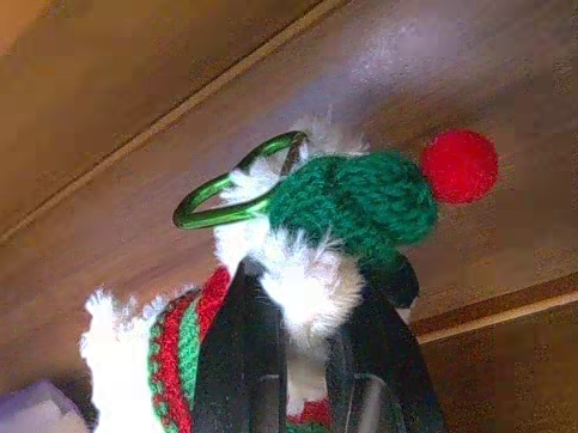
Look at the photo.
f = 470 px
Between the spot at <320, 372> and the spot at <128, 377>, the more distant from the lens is the spot at <128, 377>.
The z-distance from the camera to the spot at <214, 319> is 8.1 cm.
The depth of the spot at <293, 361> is 8.7 cm.
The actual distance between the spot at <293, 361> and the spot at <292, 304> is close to 1.2 cm.
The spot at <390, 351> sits 7.8 cm from the camera.
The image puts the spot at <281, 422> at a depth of 7.2 cm.
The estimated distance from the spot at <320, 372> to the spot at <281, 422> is 1.9 cm.
